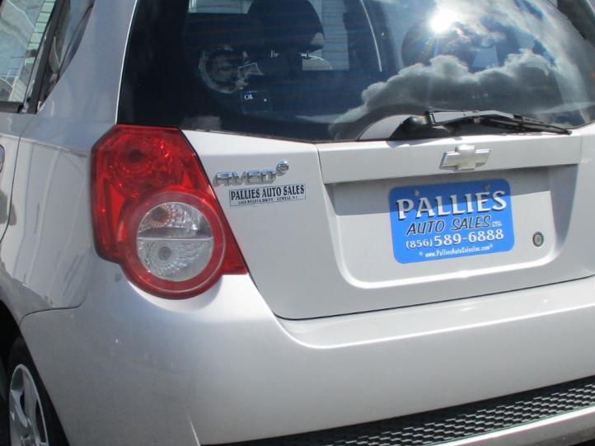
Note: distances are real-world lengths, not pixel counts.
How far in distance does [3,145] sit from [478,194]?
132 cm

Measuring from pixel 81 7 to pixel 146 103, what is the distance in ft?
1.67

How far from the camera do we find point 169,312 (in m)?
2.13

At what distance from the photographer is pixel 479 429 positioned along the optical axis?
7.98ft

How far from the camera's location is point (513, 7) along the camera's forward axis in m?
2.79

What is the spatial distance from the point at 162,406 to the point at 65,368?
307mm

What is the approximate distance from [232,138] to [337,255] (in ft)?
1.19

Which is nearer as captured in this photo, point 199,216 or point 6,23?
point 199,216

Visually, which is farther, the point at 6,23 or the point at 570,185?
the point at 6,23

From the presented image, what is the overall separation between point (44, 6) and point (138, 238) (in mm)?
1085

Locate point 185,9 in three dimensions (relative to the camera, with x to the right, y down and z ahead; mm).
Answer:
(-262, -500, 2363)

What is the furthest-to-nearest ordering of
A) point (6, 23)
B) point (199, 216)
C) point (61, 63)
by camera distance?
point (6, 23) → point (61, 63) → point (199, 216)

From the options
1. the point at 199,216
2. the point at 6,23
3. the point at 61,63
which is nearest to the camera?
the point at 199,216

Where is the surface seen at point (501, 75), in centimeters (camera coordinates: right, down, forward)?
(53, -38, 264)

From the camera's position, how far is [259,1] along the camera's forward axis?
8.00ft

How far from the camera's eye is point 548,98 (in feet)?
8.82

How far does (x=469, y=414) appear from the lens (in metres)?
2.40

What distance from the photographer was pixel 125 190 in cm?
219

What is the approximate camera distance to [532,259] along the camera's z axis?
2562 mm

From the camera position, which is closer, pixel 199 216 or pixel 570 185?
pixel 199 216

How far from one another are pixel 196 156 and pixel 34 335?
645 millimetres

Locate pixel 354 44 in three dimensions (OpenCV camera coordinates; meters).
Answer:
(0.14, -0.44, 2.49)

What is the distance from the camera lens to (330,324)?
2277 mm
